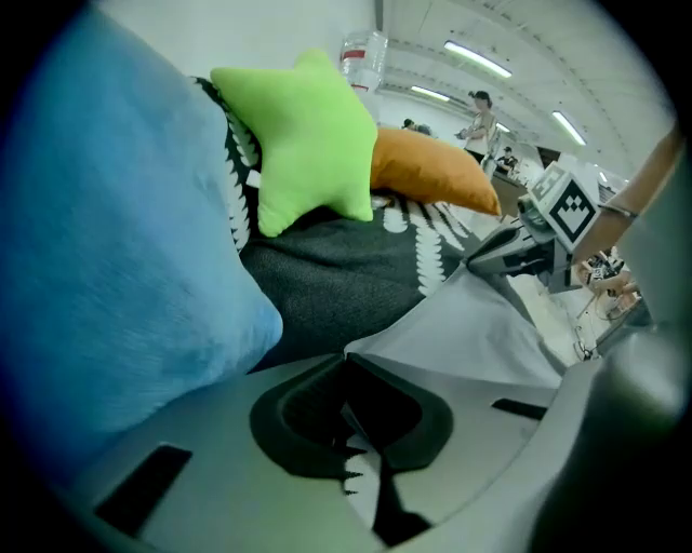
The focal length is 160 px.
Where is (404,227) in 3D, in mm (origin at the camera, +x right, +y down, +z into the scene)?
(119, -97, 310)

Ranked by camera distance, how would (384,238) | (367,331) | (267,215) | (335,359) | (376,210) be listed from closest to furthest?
(335,359) → (367,331) → (267,215) → (384,238) → (376,210)

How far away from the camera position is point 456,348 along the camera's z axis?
147 millimetres

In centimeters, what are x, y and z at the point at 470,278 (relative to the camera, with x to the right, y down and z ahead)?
(19.6, 0.4, 22.1)

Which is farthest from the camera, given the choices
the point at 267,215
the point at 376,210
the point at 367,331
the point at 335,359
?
the point at 376,210

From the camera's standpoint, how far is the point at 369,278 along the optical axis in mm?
216

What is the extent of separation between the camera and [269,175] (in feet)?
0.646

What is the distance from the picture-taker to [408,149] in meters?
0.318

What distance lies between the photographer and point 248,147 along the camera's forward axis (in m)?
0.182

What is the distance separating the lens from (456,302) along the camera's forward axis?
186 millimetres

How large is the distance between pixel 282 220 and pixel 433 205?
1.687ft

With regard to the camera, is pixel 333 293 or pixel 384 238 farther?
pixel 384 238

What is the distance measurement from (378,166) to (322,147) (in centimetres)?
17.9

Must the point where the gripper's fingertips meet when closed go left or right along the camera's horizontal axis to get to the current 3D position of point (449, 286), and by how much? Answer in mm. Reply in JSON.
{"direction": "right", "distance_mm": 137}

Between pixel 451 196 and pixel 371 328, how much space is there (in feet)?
1.316

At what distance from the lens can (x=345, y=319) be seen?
0.176 m

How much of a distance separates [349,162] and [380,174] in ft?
0.436

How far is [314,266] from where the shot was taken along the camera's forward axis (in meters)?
0.219

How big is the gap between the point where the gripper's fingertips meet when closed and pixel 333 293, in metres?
0.095

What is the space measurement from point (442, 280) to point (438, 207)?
41.7 centimetres

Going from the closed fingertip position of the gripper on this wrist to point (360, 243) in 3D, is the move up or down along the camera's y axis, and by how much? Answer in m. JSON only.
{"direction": "up", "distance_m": 0.106}

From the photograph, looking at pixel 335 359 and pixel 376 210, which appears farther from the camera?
pixel 376 210

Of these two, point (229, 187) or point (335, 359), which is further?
point (229, 187)

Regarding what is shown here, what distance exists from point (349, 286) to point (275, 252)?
11.9cm

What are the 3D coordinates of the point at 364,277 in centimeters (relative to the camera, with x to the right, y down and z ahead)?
(2.6, 0.2, 21.7)

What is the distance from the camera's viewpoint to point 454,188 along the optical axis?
33.8cm

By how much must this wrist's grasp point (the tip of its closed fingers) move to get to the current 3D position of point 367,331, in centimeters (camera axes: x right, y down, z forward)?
(1.5, 0.5, 5.8)
